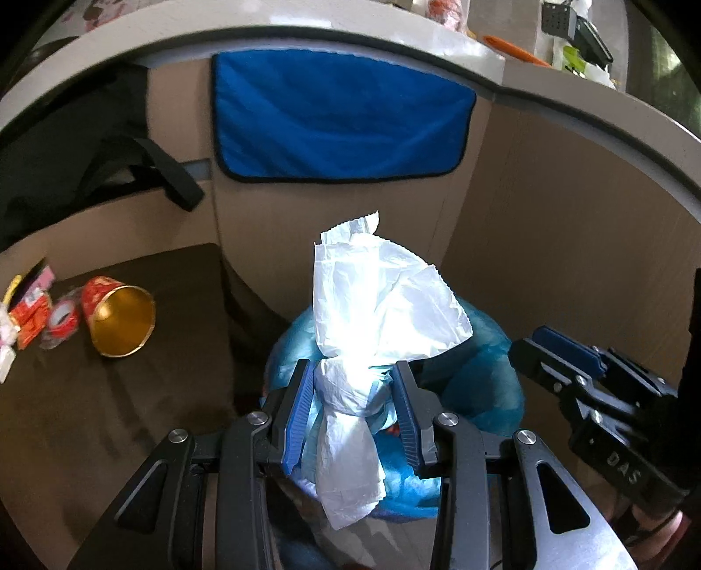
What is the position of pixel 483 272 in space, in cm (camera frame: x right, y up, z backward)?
(23.4, 4.3, -43.4)

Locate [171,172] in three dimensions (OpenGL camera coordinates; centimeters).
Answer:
(-19.4, 13.3, -22.1)

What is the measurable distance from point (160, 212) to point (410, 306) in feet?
1.077

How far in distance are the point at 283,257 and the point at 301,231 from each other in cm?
4.8

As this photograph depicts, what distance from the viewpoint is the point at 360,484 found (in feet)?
0.302

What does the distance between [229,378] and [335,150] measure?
0.911 ft

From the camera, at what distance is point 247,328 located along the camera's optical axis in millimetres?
410

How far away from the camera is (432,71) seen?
0.260 meters

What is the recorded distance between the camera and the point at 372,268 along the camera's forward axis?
11.8cm

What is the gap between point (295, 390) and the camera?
3.67 inches

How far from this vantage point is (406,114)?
0.946 feet

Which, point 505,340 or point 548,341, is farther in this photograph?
point 505,340

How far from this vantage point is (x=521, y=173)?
31.4cm

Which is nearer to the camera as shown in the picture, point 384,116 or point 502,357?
point 502,357

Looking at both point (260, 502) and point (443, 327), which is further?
point (443, 327)

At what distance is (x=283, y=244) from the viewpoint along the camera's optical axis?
377 mm

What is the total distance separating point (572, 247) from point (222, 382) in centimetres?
42.9

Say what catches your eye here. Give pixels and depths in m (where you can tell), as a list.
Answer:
- blue liner [486,364]: 0.251 m
- blue cloth [342,119]: 0.269 m
- tape roll [61,320]
- black bag [88,145]
- crumpled white plastic bag [386,298]: 0.120 m
- low dark table [132,417]
